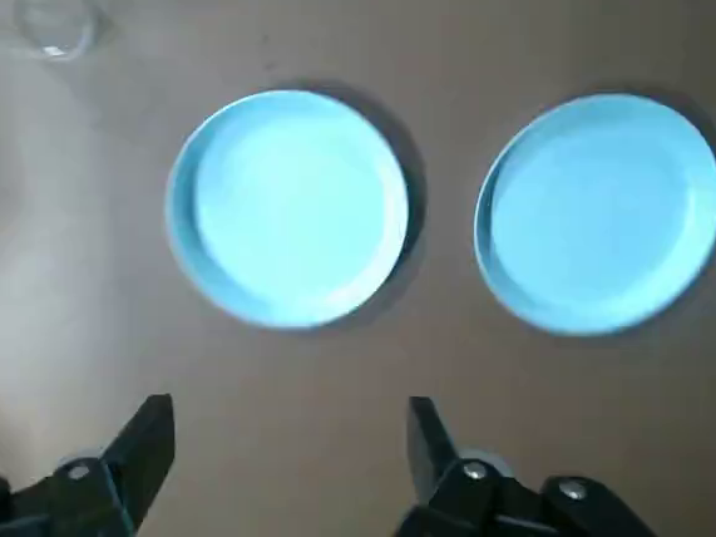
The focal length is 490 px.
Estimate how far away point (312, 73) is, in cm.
36.8
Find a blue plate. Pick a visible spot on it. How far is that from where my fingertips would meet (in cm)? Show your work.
Where the fingertips would meet: pixel (293, 408), depth ≈ 15.6 cm
Blue plate: pixel (286, 197), depth ≈ 39.0 cm
Forward = object depth - fingertip depth = 39.0 - 15.6 = 23.4 cm
Right of the fingertips ≈ -1.8 cm
Down from the fingertips ≈ -8.7 cm
Straight-line distance = √(forward² + right² + down²) = √(23.4² + (-1.8)² + (-8.7)²) = 25.0 cm
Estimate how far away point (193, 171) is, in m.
0.386
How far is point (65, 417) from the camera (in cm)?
44.7
